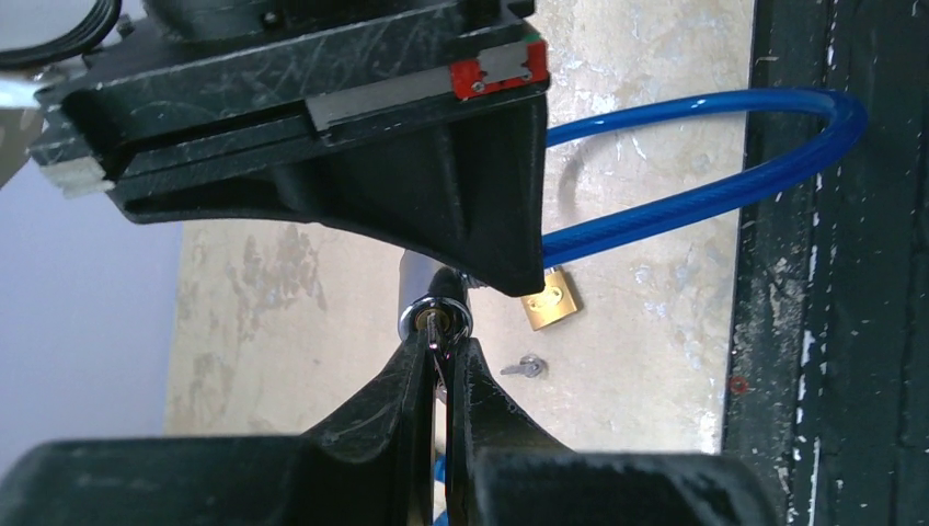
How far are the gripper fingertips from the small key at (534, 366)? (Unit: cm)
approximately 20.3 cm
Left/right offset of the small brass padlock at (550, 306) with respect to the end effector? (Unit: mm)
63 mm to the right
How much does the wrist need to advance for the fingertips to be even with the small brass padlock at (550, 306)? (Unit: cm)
approximately 11.7 cm
